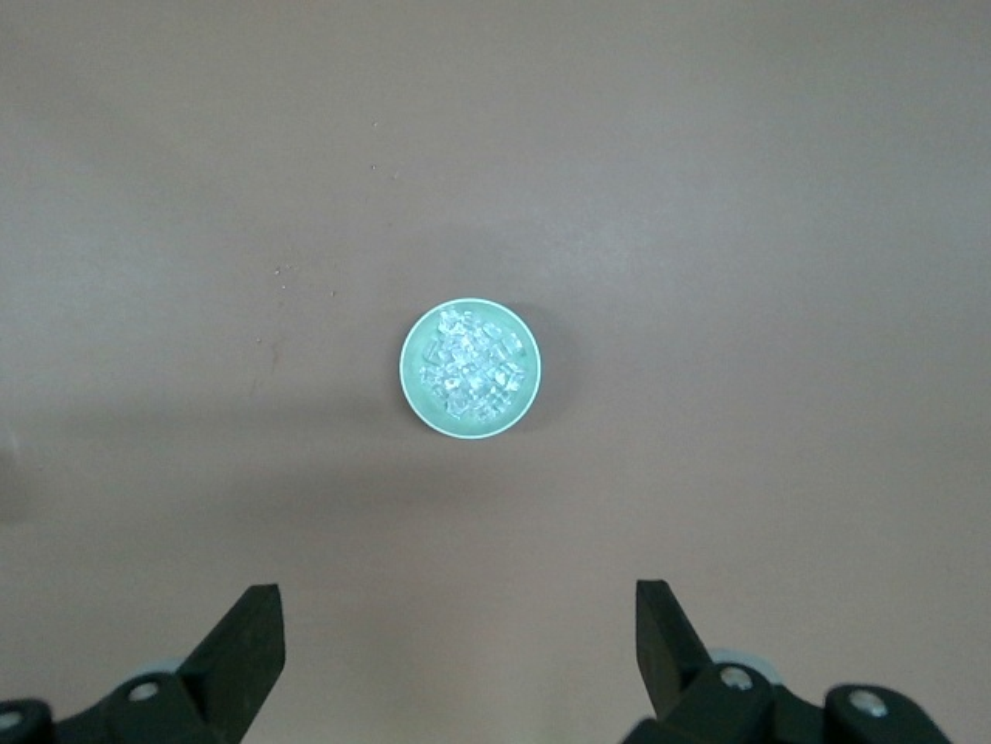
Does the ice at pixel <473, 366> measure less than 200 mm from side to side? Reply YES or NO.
YES.
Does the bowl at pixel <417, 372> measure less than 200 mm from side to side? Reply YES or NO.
YES.
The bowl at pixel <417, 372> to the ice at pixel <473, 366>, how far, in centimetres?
Around 5.6 cm.
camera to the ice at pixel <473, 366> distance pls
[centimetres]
Estimated at 60.2 cm.
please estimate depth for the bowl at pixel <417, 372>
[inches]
The depth is 23.6 in.
